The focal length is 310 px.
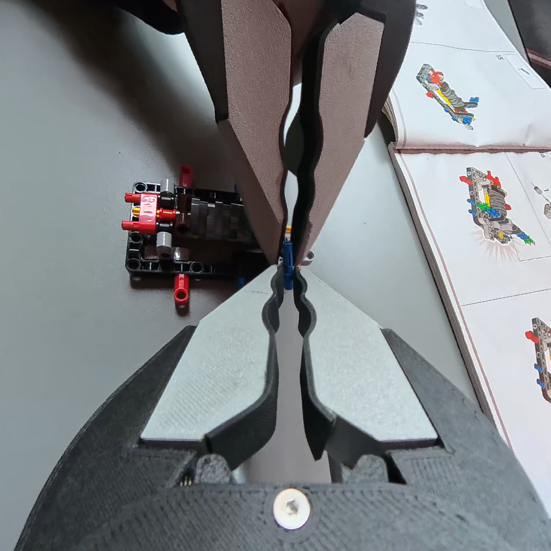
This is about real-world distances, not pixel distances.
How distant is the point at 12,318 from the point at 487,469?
199mm

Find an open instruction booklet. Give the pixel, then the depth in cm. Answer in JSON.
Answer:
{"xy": [516, 289], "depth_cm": 21.8}

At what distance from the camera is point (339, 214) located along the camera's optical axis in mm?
219

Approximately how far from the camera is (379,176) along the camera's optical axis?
23.9 centimetres

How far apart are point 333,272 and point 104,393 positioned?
0.145 m

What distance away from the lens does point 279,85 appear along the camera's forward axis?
121 mm

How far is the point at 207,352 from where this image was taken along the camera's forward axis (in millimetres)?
86

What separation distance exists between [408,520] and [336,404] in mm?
27

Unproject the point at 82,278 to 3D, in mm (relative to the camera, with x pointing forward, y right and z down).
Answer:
(169, -103, 3)

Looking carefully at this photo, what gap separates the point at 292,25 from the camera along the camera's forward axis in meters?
0.135

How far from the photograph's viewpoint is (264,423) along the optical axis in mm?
69

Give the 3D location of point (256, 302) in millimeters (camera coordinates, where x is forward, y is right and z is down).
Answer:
(107, -6, 10)

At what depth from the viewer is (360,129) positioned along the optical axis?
5.30 inches

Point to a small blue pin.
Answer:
[287, 266]

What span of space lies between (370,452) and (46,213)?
201mm

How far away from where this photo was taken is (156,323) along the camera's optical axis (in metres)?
0.168
